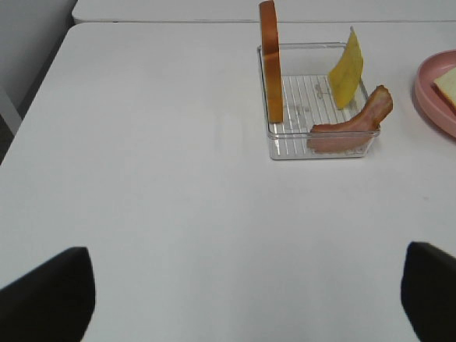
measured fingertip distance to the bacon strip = 37.9 cm.
